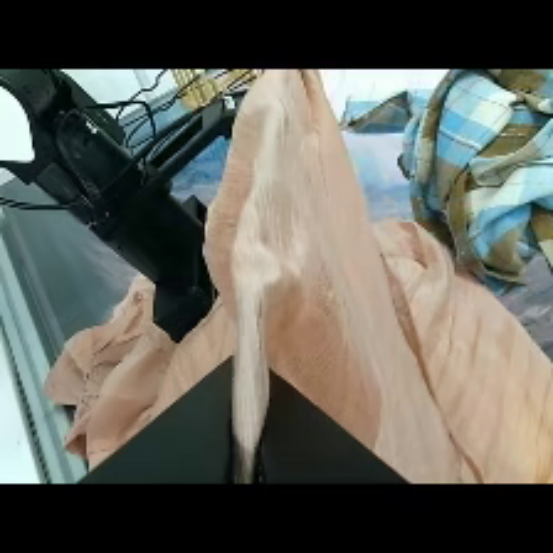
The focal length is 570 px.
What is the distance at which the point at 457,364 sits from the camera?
469 mm

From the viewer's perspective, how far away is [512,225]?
51.1 cm

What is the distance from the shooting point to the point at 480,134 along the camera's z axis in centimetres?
55.9

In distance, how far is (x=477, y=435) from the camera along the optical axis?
42.7 centimetres

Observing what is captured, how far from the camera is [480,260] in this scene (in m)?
0.52

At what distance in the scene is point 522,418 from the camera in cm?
42.8

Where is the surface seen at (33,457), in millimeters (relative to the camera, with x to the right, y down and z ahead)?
(-209, 153, 572)

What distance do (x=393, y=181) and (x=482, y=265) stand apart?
0.20 metres

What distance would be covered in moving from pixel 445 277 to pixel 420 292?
27 millimetres

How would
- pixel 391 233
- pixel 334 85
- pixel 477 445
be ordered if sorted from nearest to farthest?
pixel 477 445 < pixel 391 233 < pixel 334 85

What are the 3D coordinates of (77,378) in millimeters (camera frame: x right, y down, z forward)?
(-174, 78, 609)

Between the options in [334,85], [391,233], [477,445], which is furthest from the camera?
[334,85]

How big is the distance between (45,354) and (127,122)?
54.3 centimetres

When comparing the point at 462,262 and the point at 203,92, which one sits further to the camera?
the point at 203,92

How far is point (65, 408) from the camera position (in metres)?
0.61

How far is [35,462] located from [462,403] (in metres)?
0.41

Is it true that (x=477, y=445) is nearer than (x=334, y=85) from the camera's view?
Yes

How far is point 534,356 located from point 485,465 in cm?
10.9

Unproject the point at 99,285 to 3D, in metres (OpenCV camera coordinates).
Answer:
(-0.184, -0.028, 0.742)

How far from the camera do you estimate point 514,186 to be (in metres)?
0.51

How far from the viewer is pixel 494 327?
1.597 feet

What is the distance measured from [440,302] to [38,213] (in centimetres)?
69.1

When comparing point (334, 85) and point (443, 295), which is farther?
point (334, 85)
